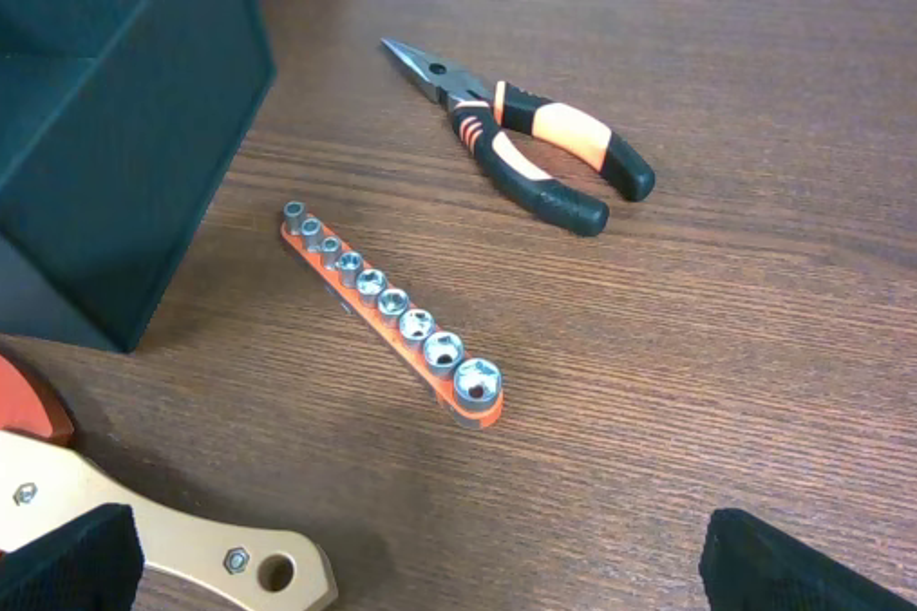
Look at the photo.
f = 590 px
[request] Cropping in from just one edge, from which edge, bottom or top, would the pliers seen at (x=483, y=109) survive longer than the orange socket rail seen at (x=471, y=418)?
[reply] bottom
[request] A curtain is raised over the photo from its bottom edge. Which of the orange socket rail seen at (x=471, y=418) or the pliers seen at (x=483, y=109) gets covered first?
[reply] the orange socket rail
